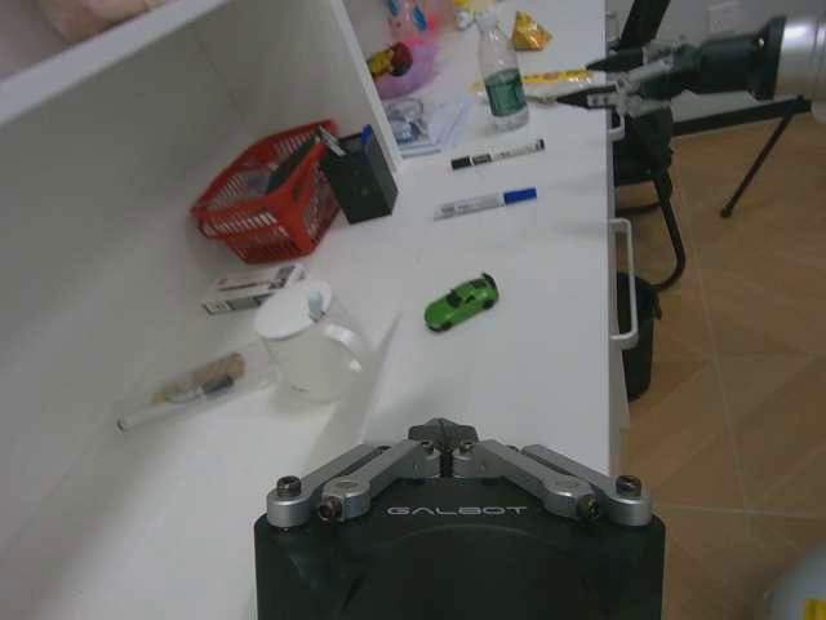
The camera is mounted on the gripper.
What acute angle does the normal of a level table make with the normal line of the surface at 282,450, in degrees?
0
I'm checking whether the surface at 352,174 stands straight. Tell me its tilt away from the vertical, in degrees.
0
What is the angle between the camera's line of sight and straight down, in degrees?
53
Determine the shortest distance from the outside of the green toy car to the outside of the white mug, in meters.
0.07
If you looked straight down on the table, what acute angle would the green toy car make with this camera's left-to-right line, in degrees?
17
